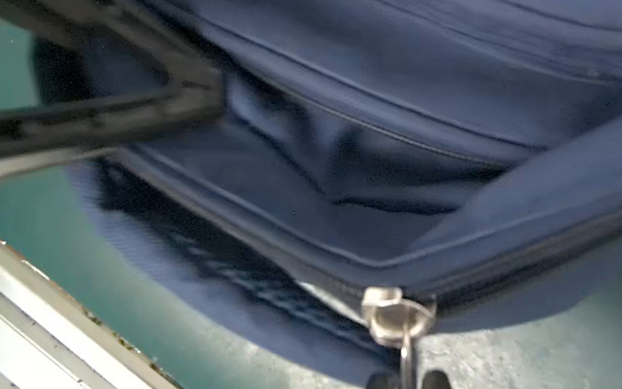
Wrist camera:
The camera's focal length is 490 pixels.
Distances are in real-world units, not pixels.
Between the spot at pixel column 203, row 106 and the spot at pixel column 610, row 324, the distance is 177mm.
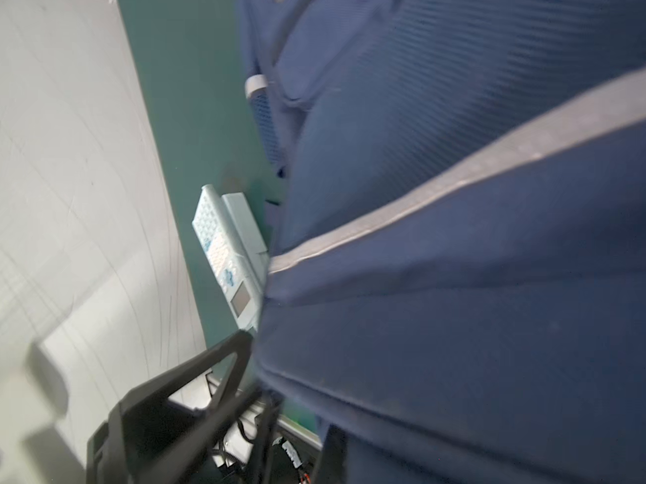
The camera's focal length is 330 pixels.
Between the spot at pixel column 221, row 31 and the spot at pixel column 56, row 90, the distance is 377mm.
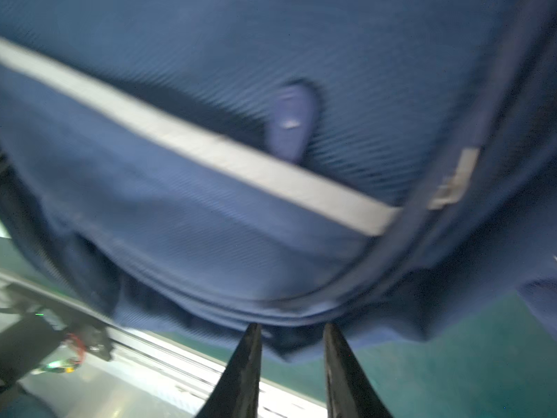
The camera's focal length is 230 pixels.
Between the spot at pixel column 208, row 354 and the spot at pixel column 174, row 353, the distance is 59mm.
